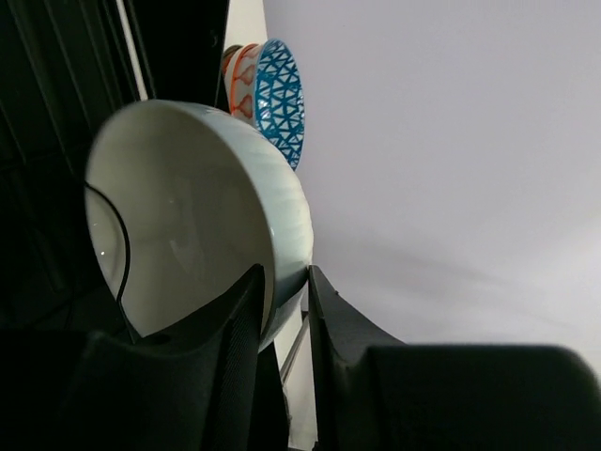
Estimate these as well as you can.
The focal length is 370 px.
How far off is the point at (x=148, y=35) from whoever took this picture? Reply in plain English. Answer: About 191 millimetres.
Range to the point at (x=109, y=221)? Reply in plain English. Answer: It's 182 millimetres away.
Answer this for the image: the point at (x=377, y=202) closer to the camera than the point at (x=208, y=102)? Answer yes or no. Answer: no
